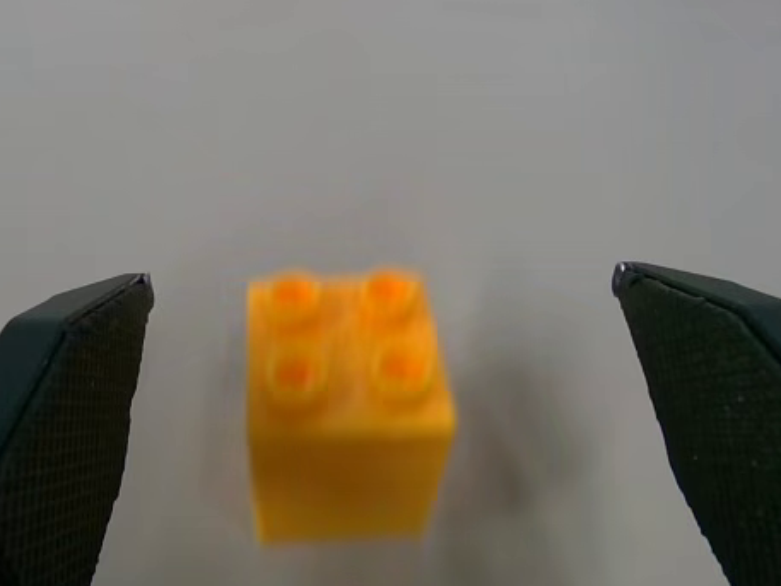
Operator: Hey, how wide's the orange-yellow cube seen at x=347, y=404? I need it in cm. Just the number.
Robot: 3.3
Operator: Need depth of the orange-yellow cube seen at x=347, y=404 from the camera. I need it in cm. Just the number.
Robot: 10.7
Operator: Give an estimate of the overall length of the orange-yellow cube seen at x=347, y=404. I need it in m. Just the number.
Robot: 0.049
